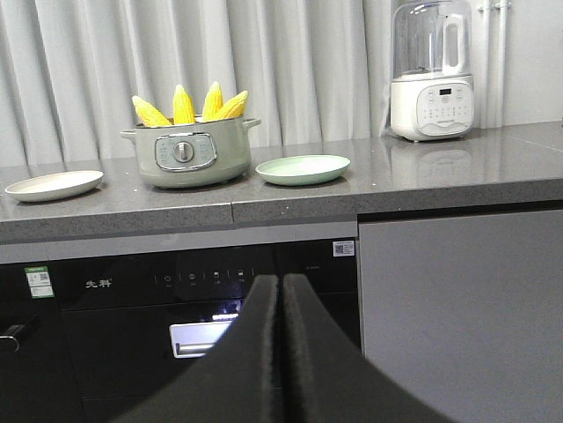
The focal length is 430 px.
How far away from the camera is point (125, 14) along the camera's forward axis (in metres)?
1.322

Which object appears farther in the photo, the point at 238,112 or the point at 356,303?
the point at 238,112

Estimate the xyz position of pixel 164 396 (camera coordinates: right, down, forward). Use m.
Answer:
(-0.017, 0.029, 0.064)

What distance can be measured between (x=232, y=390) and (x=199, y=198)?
0.784 meters

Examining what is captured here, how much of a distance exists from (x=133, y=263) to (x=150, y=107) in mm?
350

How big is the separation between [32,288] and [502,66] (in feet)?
4.395

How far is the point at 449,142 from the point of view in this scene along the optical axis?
1.173 m

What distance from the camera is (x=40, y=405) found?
929mm

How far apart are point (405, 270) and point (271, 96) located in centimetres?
74.1

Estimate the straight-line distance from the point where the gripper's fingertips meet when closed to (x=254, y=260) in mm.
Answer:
718

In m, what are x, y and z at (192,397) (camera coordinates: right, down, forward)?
(-0.013, 0.029, 0.063)

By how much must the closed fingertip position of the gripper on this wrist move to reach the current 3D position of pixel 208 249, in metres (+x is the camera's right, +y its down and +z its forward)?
(-0.141, 0.068, 0.706)

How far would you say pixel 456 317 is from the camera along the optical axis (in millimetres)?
845

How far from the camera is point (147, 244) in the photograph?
0.823 m

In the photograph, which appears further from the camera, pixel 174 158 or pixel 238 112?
pixel 238 112

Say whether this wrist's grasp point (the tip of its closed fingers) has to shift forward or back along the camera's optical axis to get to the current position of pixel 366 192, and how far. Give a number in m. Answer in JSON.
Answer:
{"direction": "forward", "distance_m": 0.654}

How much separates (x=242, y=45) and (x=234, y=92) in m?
0.140

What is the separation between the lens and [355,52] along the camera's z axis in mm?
1307

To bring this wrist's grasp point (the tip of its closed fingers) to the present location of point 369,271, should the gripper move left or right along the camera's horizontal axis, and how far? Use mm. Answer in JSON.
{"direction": "right", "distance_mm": 165}

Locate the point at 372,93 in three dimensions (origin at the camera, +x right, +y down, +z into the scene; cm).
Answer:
(28.0, -32.4, 135.7)

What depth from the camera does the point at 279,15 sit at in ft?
4.279

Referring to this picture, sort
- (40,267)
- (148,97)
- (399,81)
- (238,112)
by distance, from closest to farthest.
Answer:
(40,267)
(238,112)
(399,81)
(148,97)

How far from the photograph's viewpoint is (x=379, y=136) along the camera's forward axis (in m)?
1.377

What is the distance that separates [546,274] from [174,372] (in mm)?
747

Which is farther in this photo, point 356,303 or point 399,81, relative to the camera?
point 399,81

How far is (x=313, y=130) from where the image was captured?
1382 millimetres

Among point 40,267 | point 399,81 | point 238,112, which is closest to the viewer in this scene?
point 40,267
